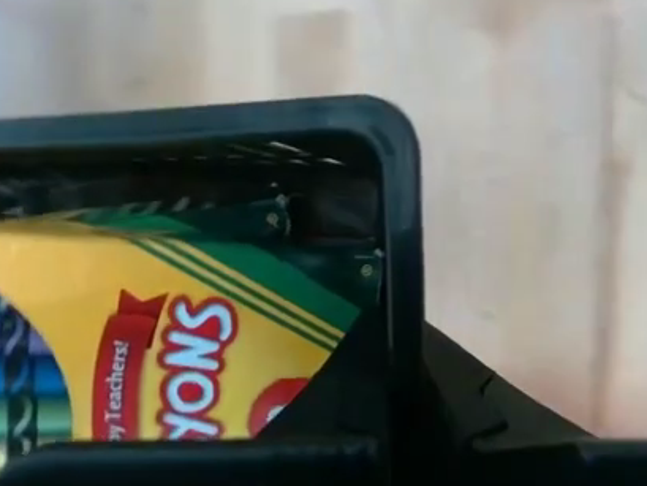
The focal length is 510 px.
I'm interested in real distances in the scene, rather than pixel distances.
Distance from the point at (196, 415) to the point at (567, 369)?
22.6 centimeters.
Range to the point at (503, 143)?
27.2 centimeters.
How far is the point at (196, 415) from where the picture was taken?
11.5 centimeters.
I'd like to know the distance between the point at (21, 30) and the point at (503, 143).
35.1 centimeters.
